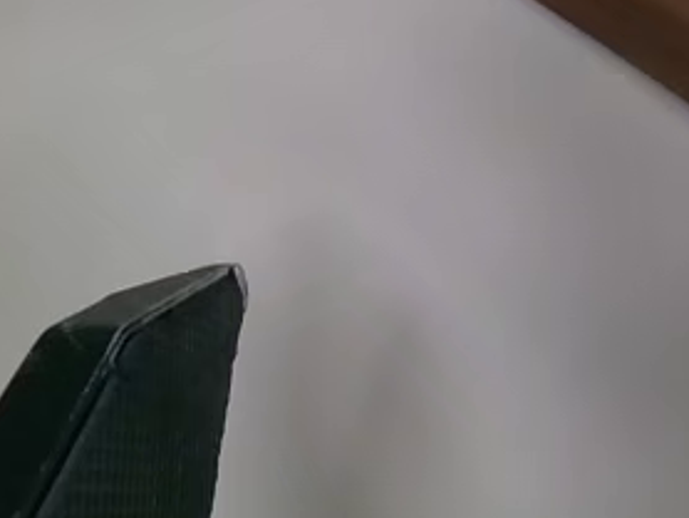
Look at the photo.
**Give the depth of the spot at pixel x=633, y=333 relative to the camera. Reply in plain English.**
Looks like 5.9 inches.

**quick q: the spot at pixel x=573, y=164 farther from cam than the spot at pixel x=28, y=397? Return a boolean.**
true

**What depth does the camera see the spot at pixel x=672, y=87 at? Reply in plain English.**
The spot at pixel x=672, y=87 sits about 6.7 inches away.

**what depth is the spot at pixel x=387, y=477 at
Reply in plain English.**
I'd estimate 5.5 inches.

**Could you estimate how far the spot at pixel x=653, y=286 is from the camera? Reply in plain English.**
Maybe 6.1 inches.

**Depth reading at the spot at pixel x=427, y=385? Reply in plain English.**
Approximately 5.8 inches.

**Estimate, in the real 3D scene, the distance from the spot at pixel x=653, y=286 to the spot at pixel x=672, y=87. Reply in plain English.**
They're about 1.6 inches apart.

